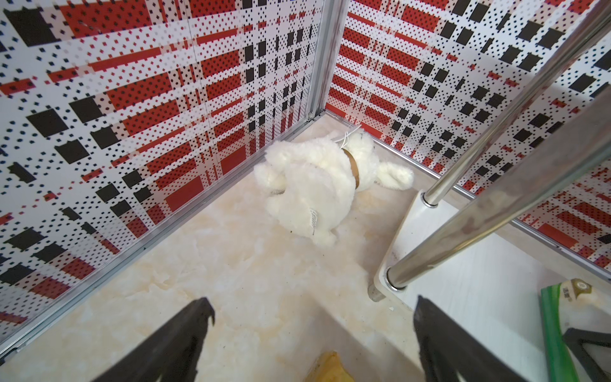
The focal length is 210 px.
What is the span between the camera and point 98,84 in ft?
0.703

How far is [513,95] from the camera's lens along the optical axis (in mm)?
397

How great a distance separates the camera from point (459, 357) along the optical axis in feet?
0.212

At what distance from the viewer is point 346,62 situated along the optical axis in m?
0.531

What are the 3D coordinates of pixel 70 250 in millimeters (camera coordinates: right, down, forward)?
(-307, 75, 276)

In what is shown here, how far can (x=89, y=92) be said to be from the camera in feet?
0.694

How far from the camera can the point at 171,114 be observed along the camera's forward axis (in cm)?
29.4

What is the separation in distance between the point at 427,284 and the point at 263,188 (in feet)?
0.900

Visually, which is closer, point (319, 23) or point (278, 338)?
point (278, 338)

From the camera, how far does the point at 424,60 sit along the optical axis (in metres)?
0.442

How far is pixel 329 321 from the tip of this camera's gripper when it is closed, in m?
0.235

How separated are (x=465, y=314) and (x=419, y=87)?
1.373ft

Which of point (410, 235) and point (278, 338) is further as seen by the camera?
point (410, 235)

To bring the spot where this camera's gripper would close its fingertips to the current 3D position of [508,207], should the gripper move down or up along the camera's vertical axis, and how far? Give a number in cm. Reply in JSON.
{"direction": "up", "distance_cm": 3.8}

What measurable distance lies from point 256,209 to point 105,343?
0.233 meters

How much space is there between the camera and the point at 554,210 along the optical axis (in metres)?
0.468

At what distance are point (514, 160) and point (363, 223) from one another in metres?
0.364

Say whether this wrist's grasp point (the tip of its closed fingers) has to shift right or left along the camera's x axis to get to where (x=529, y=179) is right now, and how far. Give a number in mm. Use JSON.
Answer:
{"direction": "right", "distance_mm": 143}

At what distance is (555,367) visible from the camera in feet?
0.786

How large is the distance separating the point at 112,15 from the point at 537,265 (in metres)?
0.605

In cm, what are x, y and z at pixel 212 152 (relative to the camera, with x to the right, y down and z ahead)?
(-17.8, -6.2, 39.9)

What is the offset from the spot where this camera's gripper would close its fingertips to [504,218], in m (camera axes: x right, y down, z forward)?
(0.140, -0.031, 0.058)

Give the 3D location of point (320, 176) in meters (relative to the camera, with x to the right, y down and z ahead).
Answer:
(0.018, -0.016, 0.294)

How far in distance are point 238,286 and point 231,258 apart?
0.041 metres

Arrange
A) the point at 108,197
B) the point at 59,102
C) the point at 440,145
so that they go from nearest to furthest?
the point at 59,102 < the point at 108,197 < the point at 440,145

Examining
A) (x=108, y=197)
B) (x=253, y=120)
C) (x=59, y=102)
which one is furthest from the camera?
(x=253, y=120)

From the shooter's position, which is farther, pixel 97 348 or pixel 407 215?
pixel 407 215
